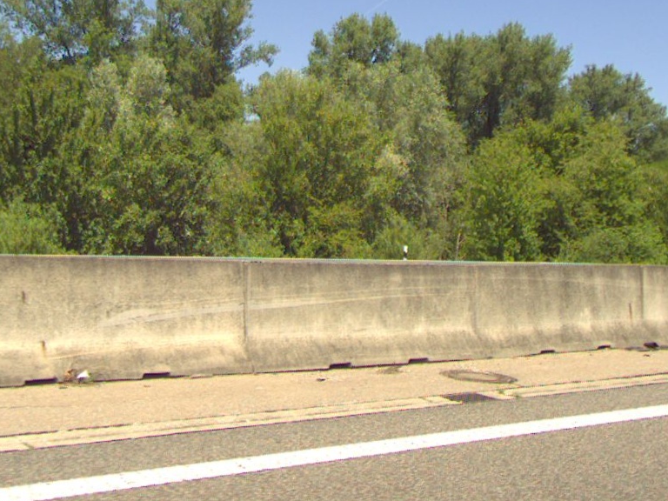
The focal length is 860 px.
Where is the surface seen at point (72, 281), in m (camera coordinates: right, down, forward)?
(-2.52, 0.29, 8.02)

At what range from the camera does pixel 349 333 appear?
10.1m

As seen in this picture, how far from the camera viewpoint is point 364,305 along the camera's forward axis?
1025 cm

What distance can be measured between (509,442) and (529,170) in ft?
128

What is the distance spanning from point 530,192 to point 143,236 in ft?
83.8

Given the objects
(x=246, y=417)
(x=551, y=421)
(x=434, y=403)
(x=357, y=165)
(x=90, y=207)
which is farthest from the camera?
(x=357, y=165)

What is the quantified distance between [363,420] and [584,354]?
213 inches

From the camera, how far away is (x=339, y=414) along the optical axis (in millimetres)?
7211

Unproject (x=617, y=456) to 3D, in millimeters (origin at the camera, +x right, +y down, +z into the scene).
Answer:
(1928, 1370, 6306)

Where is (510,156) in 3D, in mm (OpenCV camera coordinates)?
(8579, -4538, 44338)

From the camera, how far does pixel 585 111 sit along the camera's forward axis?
56009mm

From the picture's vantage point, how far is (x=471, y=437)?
262 inches

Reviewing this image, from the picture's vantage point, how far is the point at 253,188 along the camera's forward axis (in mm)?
39077

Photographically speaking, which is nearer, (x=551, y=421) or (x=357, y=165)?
(x=551, y=421)

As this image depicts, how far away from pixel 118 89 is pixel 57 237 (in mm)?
14903

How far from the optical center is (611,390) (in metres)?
9.03

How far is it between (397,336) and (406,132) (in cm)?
3925

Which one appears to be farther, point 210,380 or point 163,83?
point 163,83

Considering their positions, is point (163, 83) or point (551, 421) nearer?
point (551, 421)

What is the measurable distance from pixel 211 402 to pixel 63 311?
1784 mm

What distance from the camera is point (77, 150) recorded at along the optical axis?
32.2m

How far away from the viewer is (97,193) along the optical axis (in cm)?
3611

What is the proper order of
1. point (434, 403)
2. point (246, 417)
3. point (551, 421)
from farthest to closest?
point (434, 403) → point (551, 421) → point (246, 417)
